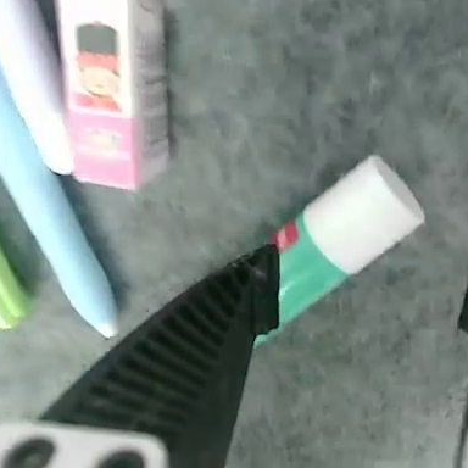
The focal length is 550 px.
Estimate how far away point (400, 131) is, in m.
0.13
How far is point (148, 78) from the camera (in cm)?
12.4
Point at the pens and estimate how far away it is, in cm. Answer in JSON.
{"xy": [0, 145], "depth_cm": 12.9}
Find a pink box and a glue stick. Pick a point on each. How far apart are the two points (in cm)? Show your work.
Pink box: pixel (105, 109), depth: about 12.1 cm
Glue stick: pixel (335, 234), depth: about 12.7 cm
Offset across the image: about 5.8 cm
Depth offset = 12.7 - 12.1 = 0.6 cm
Distance = sqrt(offset across the image^2 + depth offset^2) = sqrt(5.8^2 + 0.6^2) = 5.8 cm
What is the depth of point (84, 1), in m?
0.11
